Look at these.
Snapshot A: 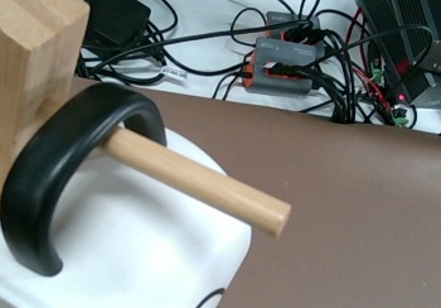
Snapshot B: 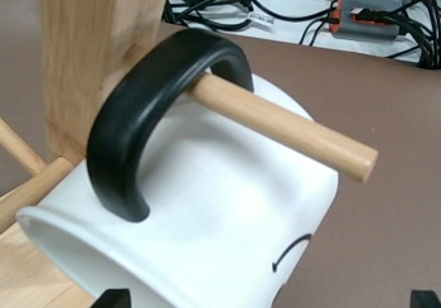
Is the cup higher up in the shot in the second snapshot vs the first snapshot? yes
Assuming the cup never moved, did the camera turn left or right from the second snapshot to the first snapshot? right
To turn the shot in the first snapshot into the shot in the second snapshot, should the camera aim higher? no
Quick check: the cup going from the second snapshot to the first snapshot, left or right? left
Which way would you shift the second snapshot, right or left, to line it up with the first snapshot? left
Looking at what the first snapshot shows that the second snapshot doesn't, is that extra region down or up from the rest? up
